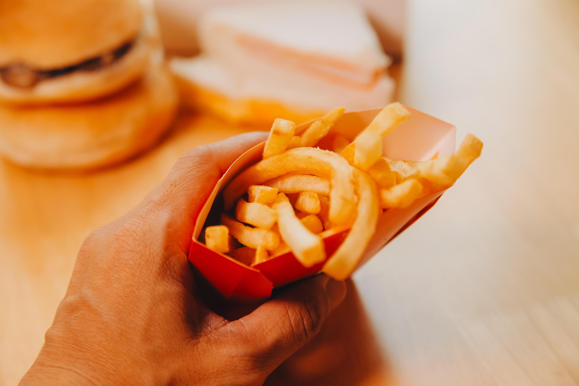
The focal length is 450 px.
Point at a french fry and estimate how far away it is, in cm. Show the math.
Position in the image: (302, 164)
Edge pixels: (231, 181), (351, 181)
Apparent size = 351 − 231 = 120 px
Real size ≈ 4.9 cm
Depth = focal length × real size / apparent size = 450 × 4.9 / 120 = 18.4 cm
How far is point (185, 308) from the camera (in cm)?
19.3
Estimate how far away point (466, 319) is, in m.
0.278
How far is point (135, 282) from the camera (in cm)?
19.1
